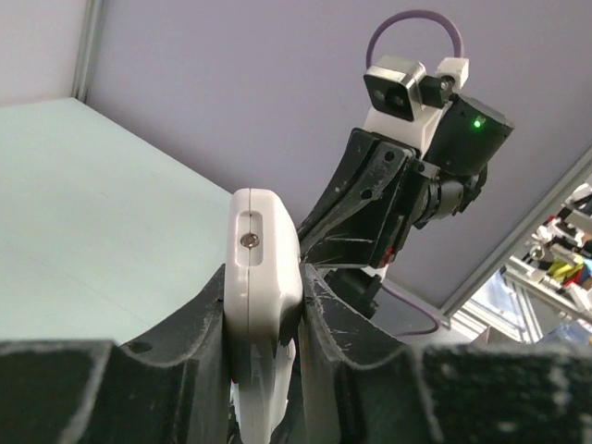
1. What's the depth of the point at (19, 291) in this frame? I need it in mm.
The camera is 483 mm from the point at (19, 291).
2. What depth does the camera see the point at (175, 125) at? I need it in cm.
It's 90.9 cm away.
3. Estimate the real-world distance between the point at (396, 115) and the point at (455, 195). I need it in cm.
The distance is about 11.7 cm.
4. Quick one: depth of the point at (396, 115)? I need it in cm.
Maybe 31.6 cm.
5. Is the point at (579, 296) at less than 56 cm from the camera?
No.
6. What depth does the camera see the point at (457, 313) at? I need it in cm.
92.6 cm.
